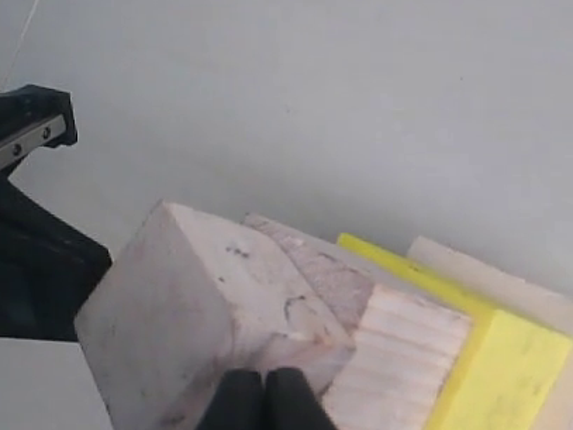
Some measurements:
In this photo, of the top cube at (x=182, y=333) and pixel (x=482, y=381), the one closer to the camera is the top cube at (x=182, y=333).
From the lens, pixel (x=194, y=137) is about 532 mm away.
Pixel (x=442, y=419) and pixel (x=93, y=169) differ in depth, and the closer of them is pixel (x=442, y=419).
